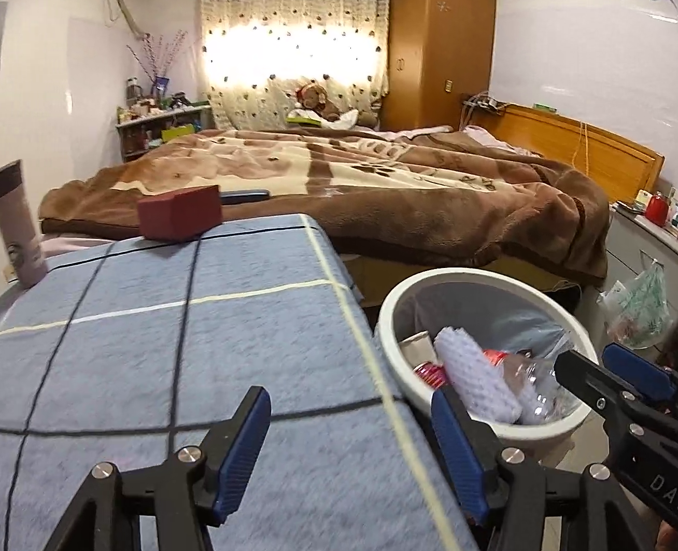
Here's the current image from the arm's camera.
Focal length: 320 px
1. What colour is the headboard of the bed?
Orange-brown
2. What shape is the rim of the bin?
The rim of the bin is round.
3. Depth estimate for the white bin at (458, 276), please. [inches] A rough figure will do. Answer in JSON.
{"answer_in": 15}
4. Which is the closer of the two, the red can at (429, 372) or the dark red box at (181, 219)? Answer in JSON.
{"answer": "red can"}
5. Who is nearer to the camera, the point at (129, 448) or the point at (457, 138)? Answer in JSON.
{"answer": "point at (129, 448)"}
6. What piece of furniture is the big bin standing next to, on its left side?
The cloth-covered table
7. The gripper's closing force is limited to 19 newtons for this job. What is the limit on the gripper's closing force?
The closing force is limited to 19 newtons.
